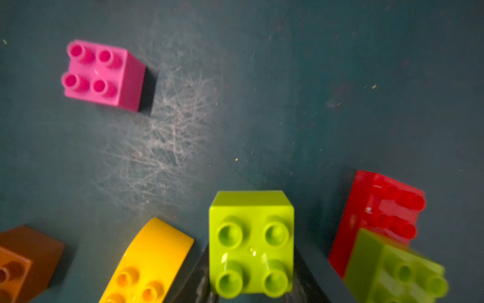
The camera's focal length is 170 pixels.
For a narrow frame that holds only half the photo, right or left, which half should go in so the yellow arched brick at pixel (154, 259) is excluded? Right
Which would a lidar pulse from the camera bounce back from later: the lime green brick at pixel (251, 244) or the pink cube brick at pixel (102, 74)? The pink cube brick
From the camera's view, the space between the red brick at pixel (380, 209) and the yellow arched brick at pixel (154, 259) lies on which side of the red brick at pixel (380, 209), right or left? Left
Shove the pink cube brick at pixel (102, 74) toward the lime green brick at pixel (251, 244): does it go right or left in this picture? Right
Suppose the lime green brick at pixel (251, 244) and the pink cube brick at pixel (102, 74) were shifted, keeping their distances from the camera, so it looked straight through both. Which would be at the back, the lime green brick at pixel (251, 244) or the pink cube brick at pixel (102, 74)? The pink cube brick
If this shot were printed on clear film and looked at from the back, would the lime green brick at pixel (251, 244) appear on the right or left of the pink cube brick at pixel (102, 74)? Left
